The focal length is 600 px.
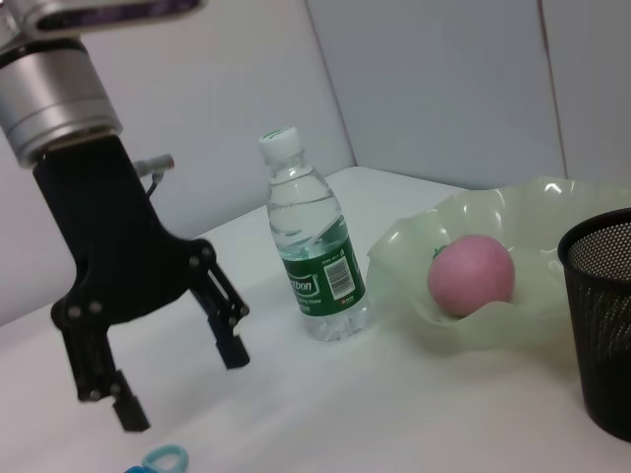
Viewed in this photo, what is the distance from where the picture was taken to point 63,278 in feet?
2.659

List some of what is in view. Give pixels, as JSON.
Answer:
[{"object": "water bottle", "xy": [315, 259]}]

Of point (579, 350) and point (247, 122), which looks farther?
point (247, 122)

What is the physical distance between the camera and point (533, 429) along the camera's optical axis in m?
0.354

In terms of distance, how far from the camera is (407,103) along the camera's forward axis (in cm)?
75.3

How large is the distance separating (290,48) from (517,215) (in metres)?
0.469

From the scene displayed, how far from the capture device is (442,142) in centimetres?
72.8

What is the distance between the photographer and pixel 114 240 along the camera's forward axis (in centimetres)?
31.6

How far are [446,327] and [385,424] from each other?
7.5cm

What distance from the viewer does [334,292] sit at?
477 millimetres

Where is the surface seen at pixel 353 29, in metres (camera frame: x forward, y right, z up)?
(0.785, 0.041, 0.273)

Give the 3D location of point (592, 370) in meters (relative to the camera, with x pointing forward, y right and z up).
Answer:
(0.328, 0.147, -0.072)

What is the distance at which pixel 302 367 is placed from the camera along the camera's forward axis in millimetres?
481

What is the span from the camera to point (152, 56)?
79.0cm

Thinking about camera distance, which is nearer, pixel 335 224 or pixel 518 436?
pixel 518 436

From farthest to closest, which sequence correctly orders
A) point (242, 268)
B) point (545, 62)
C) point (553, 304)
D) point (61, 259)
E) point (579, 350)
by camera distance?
point (61, 259) > point (242, 268) > point (545, 62) > point (553, 304) > point (579, 350)

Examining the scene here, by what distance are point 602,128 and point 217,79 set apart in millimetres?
512

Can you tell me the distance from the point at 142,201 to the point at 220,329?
4.14 inches
